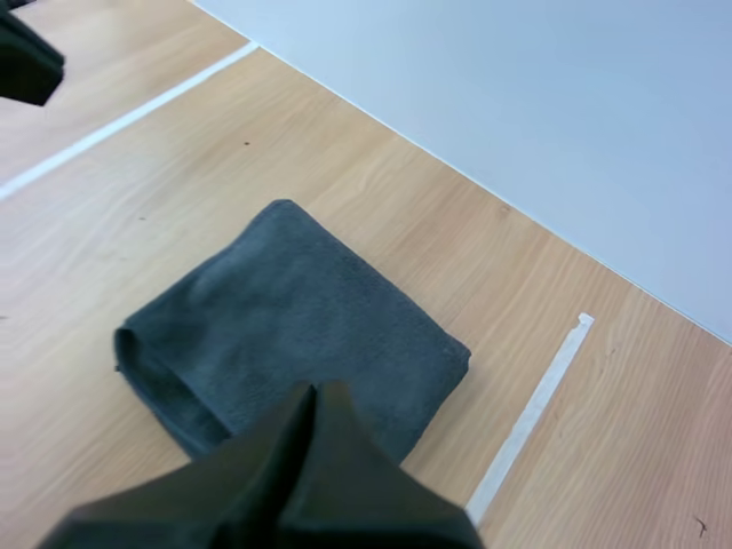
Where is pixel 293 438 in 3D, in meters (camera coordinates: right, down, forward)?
(-0.015, 0.031, 0.084)

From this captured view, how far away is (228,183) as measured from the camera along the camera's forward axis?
39.9 centimetres

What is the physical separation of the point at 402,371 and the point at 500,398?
84mm

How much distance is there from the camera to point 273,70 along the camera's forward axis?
48.1 cm

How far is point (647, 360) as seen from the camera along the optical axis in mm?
355

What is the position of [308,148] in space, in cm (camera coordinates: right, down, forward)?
(-6.1, -12.6, 43.0)

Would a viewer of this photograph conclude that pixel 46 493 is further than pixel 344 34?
No

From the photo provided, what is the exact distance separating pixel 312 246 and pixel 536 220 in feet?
0.71

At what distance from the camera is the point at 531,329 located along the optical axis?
35.8 centimetres

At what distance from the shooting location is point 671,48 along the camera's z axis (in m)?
0.30

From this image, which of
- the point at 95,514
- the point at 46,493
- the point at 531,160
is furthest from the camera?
the point at 531,160

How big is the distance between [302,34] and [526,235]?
11.81 inches

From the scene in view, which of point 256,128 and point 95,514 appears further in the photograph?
point 256,128

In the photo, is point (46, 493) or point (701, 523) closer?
point (46, 493)

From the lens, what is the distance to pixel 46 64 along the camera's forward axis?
173 mm

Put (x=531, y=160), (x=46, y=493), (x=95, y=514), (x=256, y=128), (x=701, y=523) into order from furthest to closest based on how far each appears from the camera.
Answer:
(x=256, y=128) > (x=531, y=160) > (x=701, y=523) > (x=46, y=493) > (x=95, y=514)

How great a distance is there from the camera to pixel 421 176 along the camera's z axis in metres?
0.43

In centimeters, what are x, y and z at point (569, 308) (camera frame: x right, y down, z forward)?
(16.7, 2.6, 37.2)

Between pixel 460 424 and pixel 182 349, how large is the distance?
0.643 ft

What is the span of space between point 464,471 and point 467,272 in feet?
0.52

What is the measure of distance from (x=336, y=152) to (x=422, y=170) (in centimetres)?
8.5

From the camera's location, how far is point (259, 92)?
0.46m

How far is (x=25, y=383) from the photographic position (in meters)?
0.30
